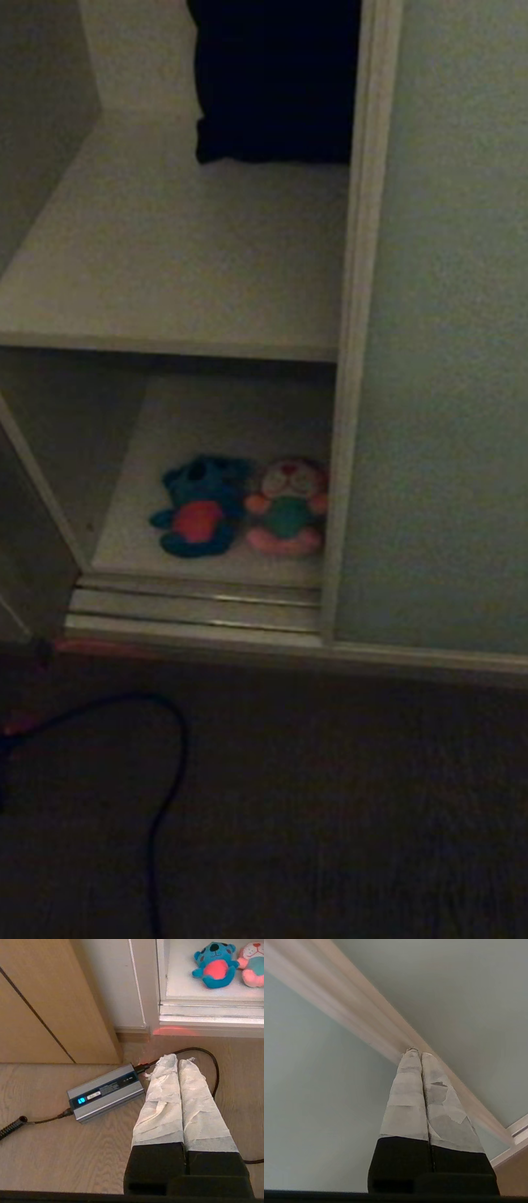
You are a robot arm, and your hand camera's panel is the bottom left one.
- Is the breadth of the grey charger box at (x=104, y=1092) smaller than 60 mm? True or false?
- False.
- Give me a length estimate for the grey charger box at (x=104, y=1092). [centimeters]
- 22.7 cm.
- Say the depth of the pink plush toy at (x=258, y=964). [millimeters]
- 789 mm.
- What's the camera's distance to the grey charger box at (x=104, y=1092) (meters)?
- 0.750 m.
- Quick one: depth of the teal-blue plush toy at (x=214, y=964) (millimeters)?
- 795 mm.
